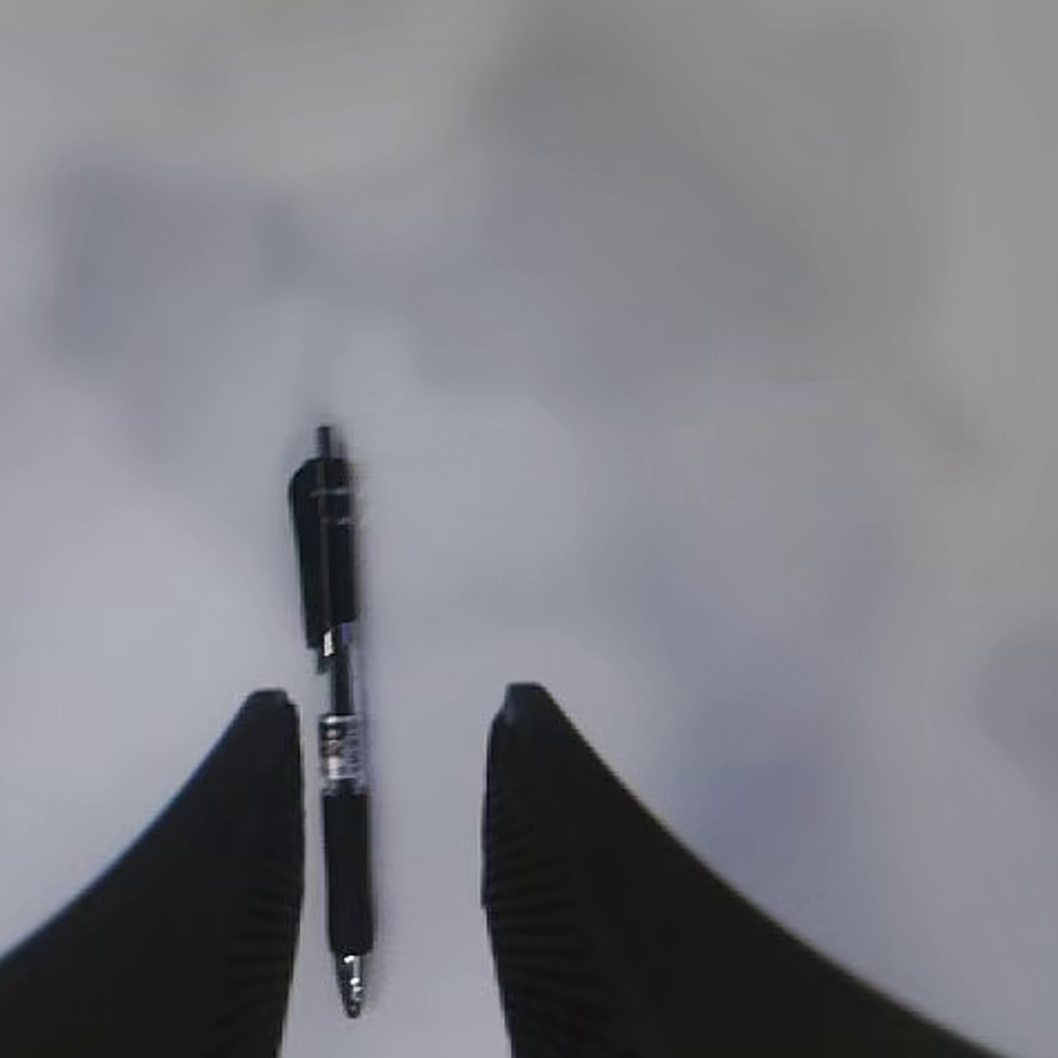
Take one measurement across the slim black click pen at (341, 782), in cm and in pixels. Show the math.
Real size ≈ 14.7 cm
Edges: (317, 428), (357, 1015)
Size in pixels = √((357 - 317)² + (1015 - 428)²) = 588 px
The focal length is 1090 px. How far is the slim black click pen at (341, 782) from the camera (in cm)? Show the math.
Depth = focal length × real size / size in pixels = 1090 × 14.7 / 588 = 27.2 cm
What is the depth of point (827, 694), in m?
0.258
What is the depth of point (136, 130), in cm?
30.9
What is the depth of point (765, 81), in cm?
27.3
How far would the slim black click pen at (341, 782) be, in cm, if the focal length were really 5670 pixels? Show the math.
Depth = focal length × real size / size in pixels = 5670 × 14.7 / 588 = 141.8 cm
